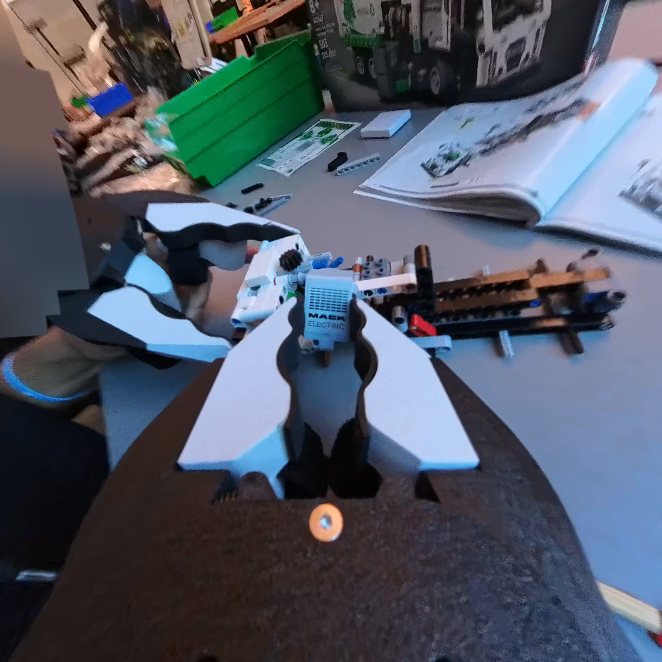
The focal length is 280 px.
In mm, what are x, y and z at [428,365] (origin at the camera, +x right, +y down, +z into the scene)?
(32, 11, 91)

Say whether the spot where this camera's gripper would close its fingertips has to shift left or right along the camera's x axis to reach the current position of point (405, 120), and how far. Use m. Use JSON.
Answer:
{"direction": "right", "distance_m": 0.100}

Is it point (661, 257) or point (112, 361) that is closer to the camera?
point (661, 257)

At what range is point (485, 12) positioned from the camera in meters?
0.274

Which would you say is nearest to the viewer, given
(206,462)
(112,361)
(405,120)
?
(206,462)

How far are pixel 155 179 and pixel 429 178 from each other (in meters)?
0.546

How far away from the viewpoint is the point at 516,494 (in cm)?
5.7

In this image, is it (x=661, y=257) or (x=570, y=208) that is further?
(x=570, y=208)

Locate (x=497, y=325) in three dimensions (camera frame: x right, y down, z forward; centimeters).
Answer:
(9.8, -0.3, 16.3)

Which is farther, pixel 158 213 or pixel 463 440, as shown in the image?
pixel 158 213

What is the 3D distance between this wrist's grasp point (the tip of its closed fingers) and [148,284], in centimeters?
13.0

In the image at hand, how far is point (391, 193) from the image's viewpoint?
285mm

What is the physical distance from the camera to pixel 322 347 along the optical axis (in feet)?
0.496

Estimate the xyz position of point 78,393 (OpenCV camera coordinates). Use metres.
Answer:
(-0.261, 0.065, 0.288)

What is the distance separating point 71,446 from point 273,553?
0.907 ft

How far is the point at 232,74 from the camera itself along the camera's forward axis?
567mm

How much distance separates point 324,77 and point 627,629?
2.192 ft

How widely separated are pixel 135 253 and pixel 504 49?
40.0 cm

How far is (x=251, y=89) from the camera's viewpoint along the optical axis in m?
0.432

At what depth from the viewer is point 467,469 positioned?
0.062m

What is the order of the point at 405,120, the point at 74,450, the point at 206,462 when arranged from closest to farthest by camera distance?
the point at 206,462 → the point at 74,450 → the point at 405,120

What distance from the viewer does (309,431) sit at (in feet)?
0.553

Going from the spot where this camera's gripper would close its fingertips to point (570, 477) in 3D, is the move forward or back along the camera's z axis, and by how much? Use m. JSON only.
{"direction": "back", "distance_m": 0.030}

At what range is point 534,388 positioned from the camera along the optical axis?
5.78 inches

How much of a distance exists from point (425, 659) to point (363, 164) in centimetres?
39.7

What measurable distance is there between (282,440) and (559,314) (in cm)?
16.8

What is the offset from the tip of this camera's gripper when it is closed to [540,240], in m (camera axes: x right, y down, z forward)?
(0.150, -0.049, 0.045)
